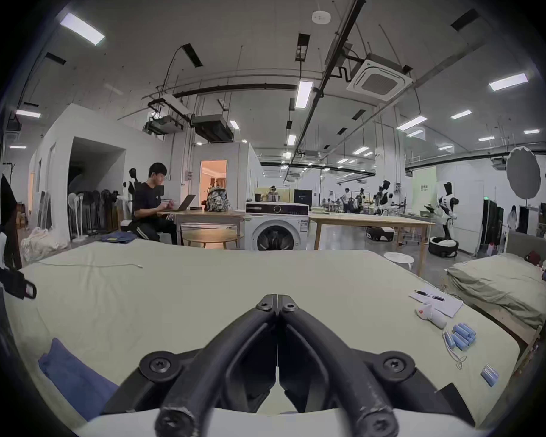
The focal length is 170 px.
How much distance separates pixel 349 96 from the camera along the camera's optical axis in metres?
4.965

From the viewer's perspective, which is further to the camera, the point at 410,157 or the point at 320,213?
the point at 410,157

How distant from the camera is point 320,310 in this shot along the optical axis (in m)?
0.450

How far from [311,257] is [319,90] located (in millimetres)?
4128

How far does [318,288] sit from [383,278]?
0.325m

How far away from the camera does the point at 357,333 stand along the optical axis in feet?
1.084

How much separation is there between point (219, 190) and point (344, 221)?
4.343ft

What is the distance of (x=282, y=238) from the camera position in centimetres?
158.7

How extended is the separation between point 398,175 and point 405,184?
1.511ft

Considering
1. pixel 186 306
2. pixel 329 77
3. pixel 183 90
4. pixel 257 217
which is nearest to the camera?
pixel 186 306

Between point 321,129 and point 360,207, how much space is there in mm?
4885

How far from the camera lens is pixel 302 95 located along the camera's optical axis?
3283 millimetres

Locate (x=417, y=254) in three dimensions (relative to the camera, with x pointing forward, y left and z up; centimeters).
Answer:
(259.2, -295.6, -71.6)

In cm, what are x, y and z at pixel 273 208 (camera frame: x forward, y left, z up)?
(151.5, -0.1, 9.2)

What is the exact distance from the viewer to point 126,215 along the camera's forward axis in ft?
12.187

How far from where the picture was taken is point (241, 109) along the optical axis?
646.7 cm

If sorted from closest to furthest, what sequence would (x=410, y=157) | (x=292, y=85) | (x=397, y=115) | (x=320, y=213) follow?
1. (x=320, y=213)
2. (x=292, y=85)
3. (x=397, y=115)
4. (x=410, y=157)

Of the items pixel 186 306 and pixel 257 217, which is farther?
pixel 257 217

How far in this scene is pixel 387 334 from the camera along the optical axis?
0.989 feet

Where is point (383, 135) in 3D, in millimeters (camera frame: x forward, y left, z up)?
(5214, -4318, 3303)

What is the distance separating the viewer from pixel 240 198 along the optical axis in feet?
21.066

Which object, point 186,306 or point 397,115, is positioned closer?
point 186,306

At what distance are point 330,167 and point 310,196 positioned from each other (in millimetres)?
1713
